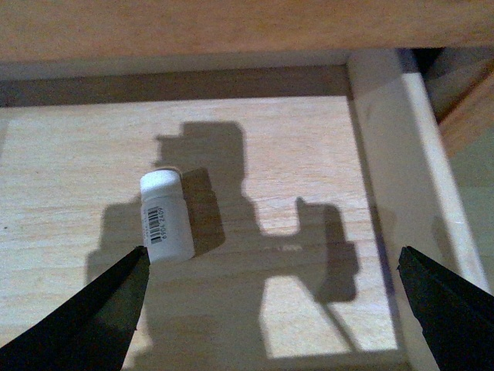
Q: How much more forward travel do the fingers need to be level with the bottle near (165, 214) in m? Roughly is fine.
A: about 0.08 m
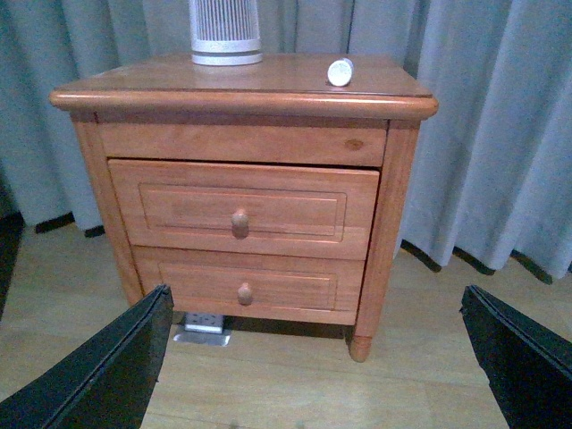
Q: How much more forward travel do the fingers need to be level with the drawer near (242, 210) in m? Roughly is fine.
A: about 0.37 m
